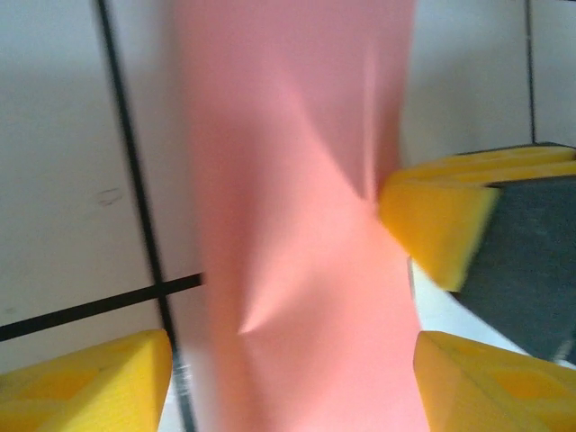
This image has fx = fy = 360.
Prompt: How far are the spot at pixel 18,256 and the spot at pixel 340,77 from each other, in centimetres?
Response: About 11.7 cm.

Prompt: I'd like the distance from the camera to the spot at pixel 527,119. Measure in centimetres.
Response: About 18.7 cm.

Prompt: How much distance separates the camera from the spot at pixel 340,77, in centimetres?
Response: About 13.2 cm.

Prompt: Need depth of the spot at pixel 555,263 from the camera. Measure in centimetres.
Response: About 9.3 cm.

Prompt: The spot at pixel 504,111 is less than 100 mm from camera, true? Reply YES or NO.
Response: NO.

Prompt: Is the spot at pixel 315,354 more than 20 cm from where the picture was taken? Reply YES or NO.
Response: NO.

